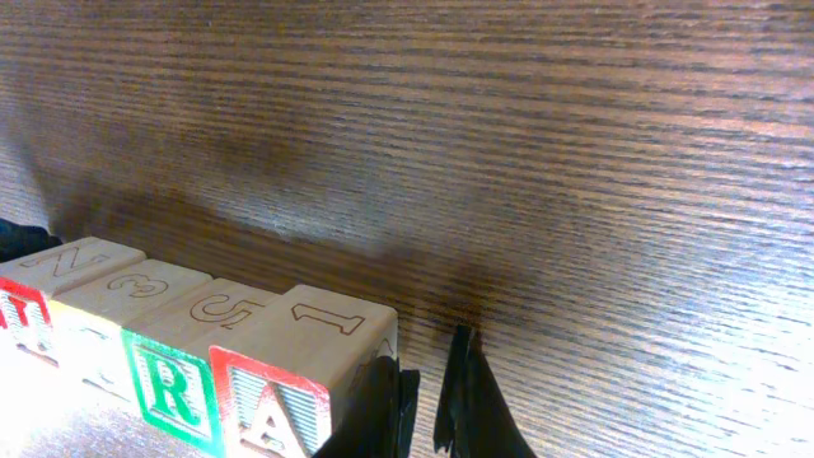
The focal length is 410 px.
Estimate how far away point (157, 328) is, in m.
0.098
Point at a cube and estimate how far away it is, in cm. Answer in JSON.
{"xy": [286, 367], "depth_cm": 8.1}
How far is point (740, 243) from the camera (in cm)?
6.9
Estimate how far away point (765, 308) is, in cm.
7.0
